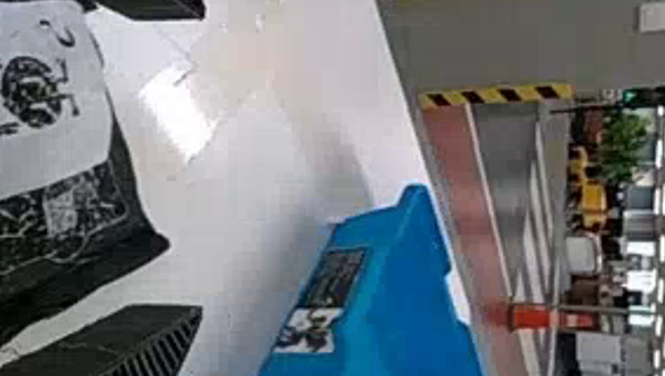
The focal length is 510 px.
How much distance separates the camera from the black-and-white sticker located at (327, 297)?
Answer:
14.1 inches
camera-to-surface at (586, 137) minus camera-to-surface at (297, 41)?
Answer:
302.1 inches
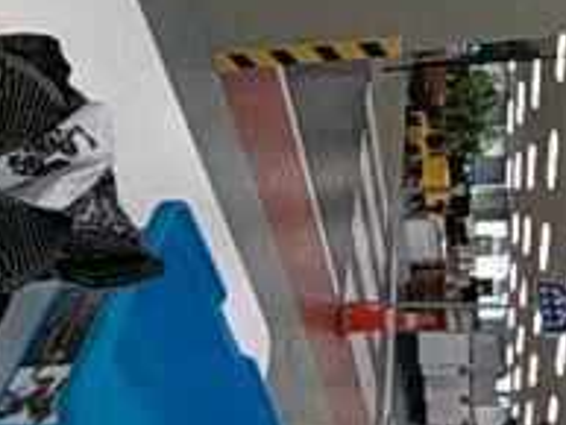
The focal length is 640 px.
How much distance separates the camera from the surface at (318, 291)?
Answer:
176.8 inches
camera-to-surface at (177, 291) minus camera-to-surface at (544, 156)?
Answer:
-276.7 inches
